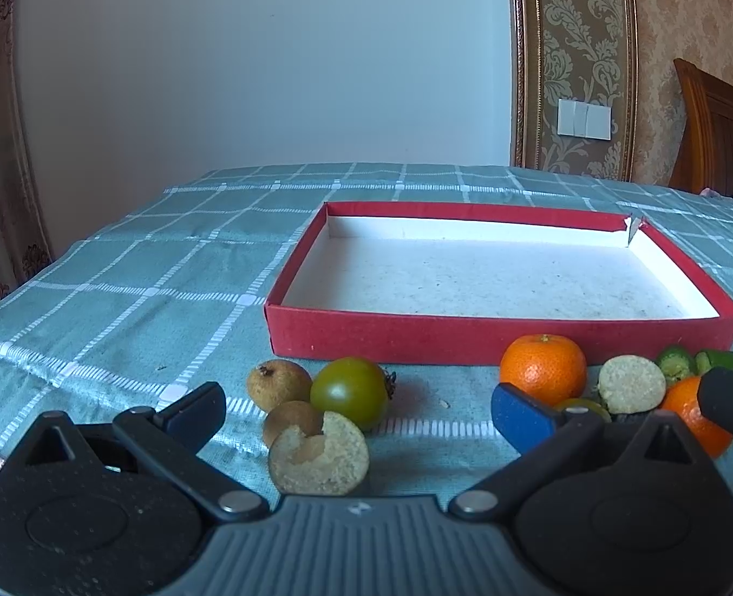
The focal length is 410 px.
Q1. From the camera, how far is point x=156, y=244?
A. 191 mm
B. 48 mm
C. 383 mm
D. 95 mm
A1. C

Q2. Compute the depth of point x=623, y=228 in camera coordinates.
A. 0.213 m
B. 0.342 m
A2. B

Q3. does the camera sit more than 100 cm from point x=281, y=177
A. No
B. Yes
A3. A

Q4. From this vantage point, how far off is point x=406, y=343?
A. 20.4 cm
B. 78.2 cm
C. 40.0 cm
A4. A

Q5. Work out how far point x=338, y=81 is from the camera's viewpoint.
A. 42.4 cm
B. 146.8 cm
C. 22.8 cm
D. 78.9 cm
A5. D

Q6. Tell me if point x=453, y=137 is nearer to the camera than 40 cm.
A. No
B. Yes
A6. A

